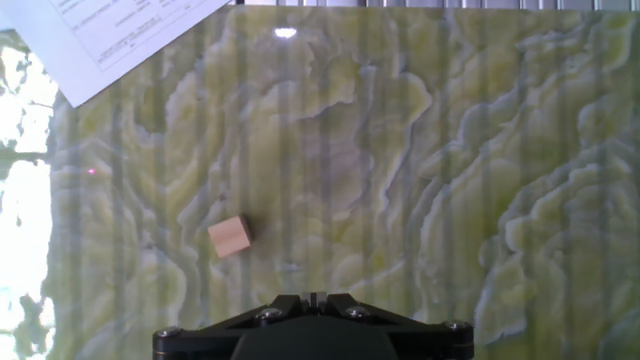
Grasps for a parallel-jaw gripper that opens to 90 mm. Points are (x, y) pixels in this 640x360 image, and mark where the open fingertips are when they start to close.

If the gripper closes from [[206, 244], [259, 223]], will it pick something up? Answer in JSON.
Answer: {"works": true}

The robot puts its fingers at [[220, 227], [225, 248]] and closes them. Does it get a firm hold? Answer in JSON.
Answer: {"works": false, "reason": "too_narrow"}

